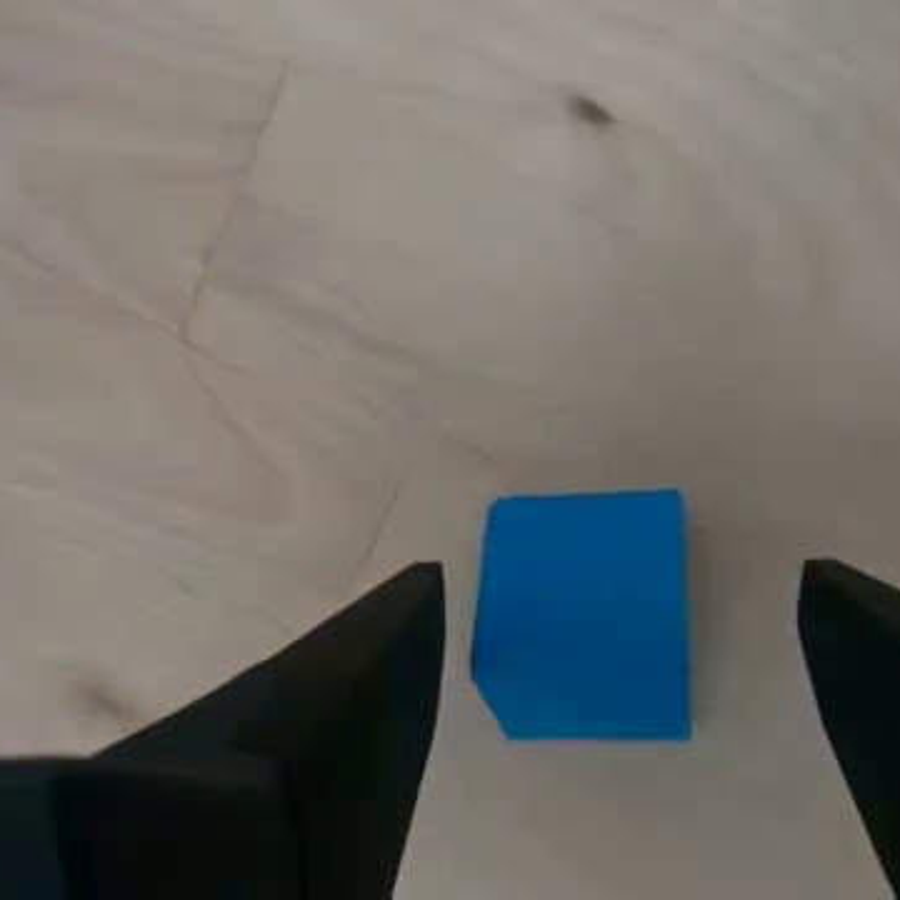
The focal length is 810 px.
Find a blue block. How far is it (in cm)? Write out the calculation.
Pixel: (588, 616)
Opposite edges: (581, 496), (581, 738)
Apparent size = 738 - 496 = 242 px
Actual size ≈ 3.5 cm
Distance from the camera = focal length · actual size / apparent size = 810 · 3.5 / 242 = 11.7 cm
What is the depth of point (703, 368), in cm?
11.9
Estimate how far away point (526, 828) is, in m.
0.14
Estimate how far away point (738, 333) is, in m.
0.12
